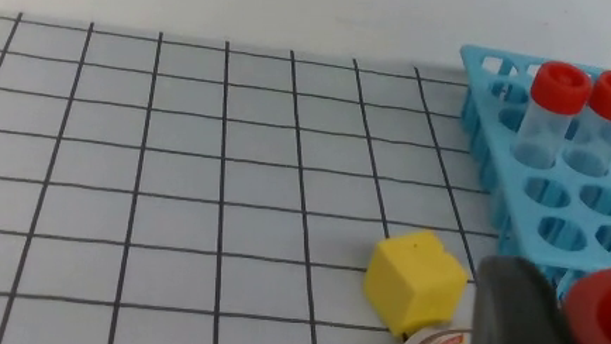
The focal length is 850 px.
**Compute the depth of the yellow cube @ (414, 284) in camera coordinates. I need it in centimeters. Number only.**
43.9

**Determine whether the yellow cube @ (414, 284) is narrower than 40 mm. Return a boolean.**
false

